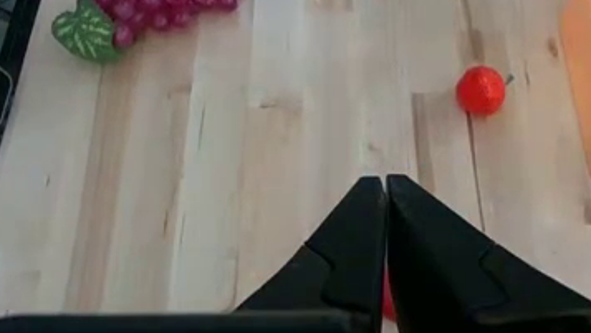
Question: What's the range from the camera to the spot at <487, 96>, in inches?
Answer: About 15.4 in.

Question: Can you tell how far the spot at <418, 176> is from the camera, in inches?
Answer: The depth is 15.9 in.

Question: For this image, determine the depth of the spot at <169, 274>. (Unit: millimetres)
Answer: About 388 mm from the camera.

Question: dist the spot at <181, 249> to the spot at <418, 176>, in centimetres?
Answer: About 18.0 cm apart.

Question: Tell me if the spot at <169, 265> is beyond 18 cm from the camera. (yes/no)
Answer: yes

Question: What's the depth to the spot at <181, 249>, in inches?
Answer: It's about 15.5 in away.

